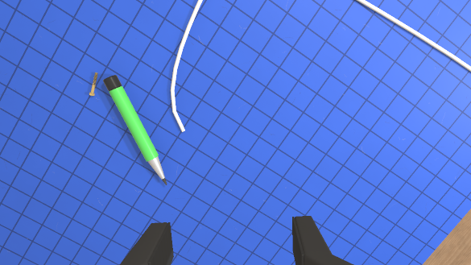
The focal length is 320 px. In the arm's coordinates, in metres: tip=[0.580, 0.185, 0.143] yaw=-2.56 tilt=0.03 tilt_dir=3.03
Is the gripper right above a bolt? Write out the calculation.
Bolt: pixel (93, 84)
Where the gripper would land: (239, 111)
Gap right in the picture: about -0.149 m
Gap up in the picture: about 0.037 m
Picture right, in the arm's axes = (cos(yaw), sin(yaw)) = (cos(-2.56), sin(-2.56)) = (-0.836, -0.549)
Picture up, in the arm's axes = (-sin(yaw), cos(yaw)) = (0.549, -0.836)
Move = gap right * picture right + gap up * picture up = -0.149 * (-0.836, -0.549) + 0.037 * (0.549, -0.836) = (0.145, 0.051) m
New position = tip + move = (0.580, 0.185) + (0.145, 0.051) = (0.725, 0.236) m
Length of the move = sqrt(0.145^2 + 0.051^2) = 0.154 m
Lined up (within 0.02 m)? 0.154 >= 0.02, so no
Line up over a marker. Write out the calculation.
Marker: pixel (134, 123)
Where the gripper would land: (239, 111)
Gap right in the picture: about -0.110 m
Gap up in the picture: about -0.005 m
Picture right, in the arm's axes = (cos(yaw), sin(yaw)) = (cos(-2.56), sin(-2.56)) = (-0.836, -0.549)
Picture up, in the arm's axes = (-sin(yaw), cos(yaw)) = (0.549, -0.836)
Move = gap right * picture right + gap up * picture up = -0.110 * (-0.836, -0.549) + (-0.005) * (0.549, -0.836) = (0.089, 0.065) m
New position = tip + move = (0.580, 0.185) + (0.089, 0.065) = (0.669, 0.250) m
Length of the move = sqrt(0.089^2 + 0.065^2) = 0.110 m
Lined up before the move (within 0.02 m)? 0.110 >= 0.02, so no
